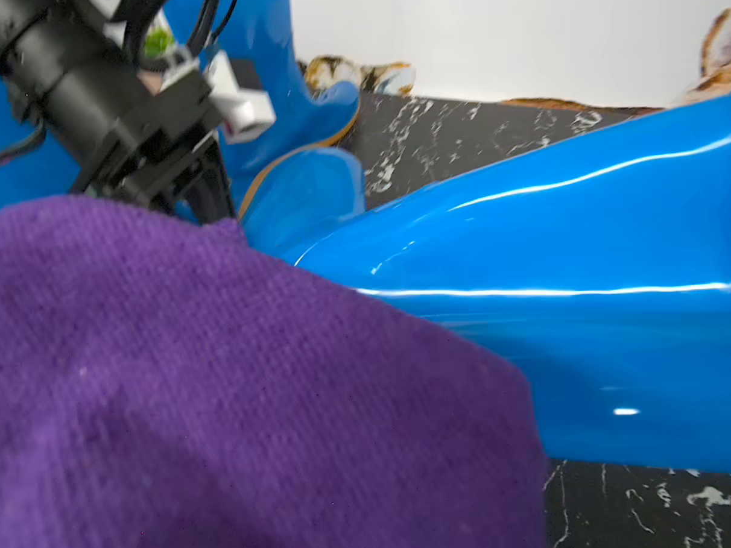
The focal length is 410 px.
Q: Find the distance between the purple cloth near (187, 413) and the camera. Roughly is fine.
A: The purple cloth near (187, 413) sits about 5 centimeters away.
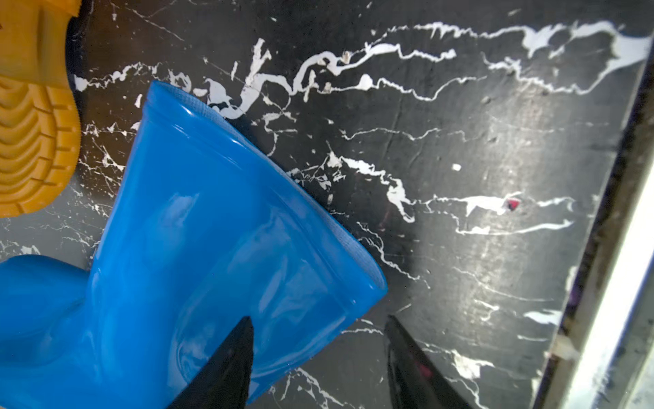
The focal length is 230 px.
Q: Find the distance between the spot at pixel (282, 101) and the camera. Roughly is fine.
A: The spot at pixel (282, 101) sits about 13 centimeters away.
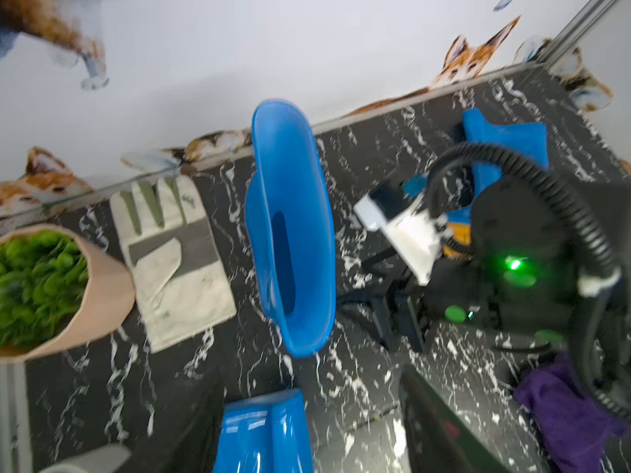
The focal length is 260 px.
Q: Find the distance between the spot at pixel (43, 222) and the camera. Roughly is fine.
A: The spot at pixel (43, 222) sits about 44 centimeters away.
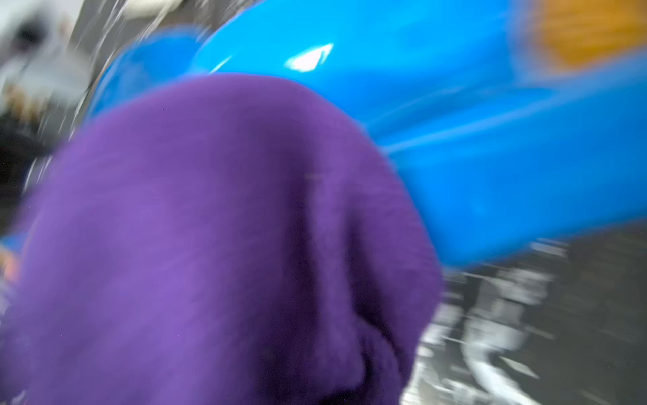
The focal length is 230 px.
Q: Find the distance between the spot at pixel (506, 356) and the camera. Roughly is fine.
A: The spot at pixel (506, 356) sits about 15 centimeters away.
